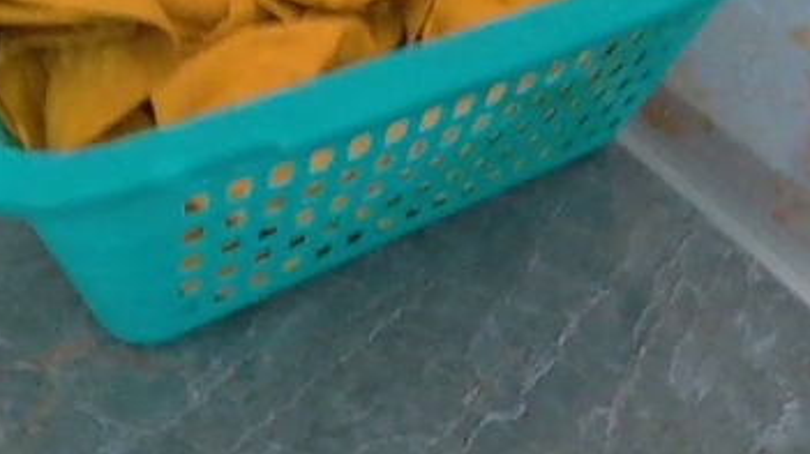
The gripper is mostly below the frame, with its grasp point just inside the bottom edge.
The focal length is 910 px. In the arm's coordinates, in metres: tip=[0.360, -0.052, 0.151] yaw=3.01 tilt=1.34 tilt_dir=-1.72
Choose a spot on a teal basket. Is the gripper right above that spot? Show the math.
Teal basket: pixel (393, 164)
Where the gripper would land: below the picture
Error right in the picture ~ 0.007 m
Error up in the picture ~ 0.122 m
Picture right, in the arm's axes = (cos(yaw), sin(yaw)) = (cos(3.01), sin(3.01)) = (-0.991, 0.131)
Picture up, in the arm's axes = (-sin(yaw), cos(yaw)) = (-0.131, -0.991)
Move = error right * picture right + error up * picture up = 0.007 * (-0.991, 0.131) + 0.122 * (-0.131, -0.991) = (-0.023, -0.120) m
Goal = tip + move = (0.360, -0.052) + (-0.023, -0.120) = (0.337, -0.172) m
Length of the move = sqrt((-0.023)**2 + (-0.120)**2) = 0.122 m
Lined up (within 0.02 m)? 0.122 >= 0.02, so no
